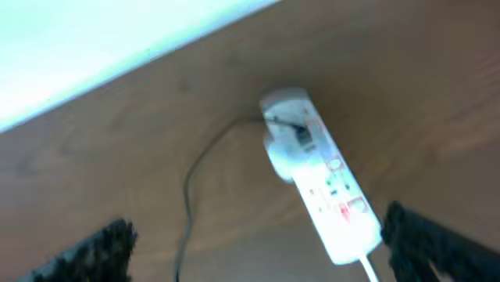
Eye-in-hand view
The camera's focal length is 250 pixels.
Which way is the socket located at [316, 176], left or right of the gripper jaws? Right.
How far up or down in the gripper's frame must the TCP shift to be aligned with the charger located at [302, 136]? 45 mm down.
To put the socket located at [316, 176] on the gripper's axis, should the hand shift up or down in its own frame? Down.
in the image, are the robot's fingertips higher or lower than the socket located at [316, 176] Lower.
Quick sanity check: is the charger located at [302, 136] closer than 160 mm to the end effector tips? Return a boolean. False
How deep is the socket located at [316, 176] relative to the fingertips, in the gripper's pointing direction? 185 mm.
